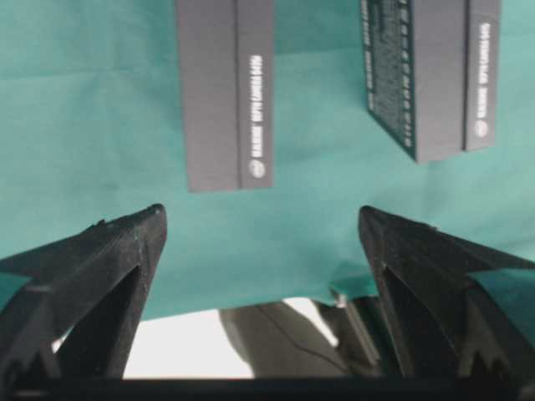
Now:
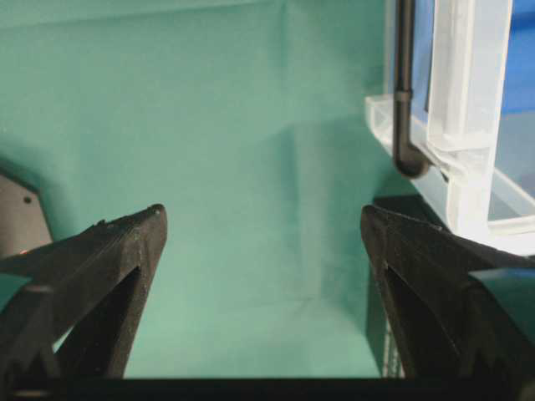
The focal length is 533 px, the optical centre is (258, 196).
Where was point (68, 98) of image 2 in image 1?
out of view
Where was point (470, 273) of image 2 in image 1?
on the gripper
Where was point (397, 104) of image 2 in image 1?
out of view
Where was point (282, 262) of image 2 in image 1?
[62, 13]
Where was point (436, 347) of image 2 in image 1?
on the gripper
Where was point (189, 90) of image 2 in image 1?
out of view
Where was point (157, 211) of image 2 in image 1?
on the gripper
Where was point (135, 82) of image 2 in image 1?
out of view
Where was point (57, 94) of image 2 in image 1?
out of view
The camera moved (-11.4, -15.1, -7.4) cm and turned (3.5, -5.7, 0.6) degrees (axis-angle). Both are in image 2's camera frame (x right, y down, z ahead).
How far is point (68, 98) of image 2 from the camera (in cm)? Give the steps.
Same point in image 1: out of view, so can't triangulate
Depth by eye ~ 36.0 cm
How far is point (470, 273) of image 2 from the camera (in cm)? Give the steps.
Same point in image 1: it moves with the camera, so can't triangulate
Depth by eye ~ 10.2 cm
